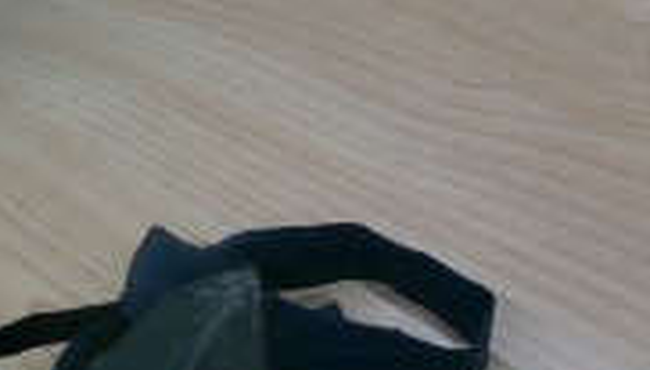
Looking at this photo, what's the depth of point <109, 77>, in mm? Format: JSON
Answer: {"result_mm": 292}
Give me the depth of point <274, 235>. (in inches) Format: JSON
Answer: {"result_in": 7}
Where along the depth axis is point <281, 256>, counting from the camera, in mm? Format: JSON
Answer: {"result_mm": 185}
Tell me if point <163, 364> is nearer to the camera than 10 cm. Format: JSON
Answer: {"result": true}
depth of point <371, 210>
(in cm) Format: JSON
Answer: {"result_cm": 21}
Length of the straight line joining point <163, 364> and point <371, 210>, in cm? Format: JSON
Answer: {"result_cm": 13}
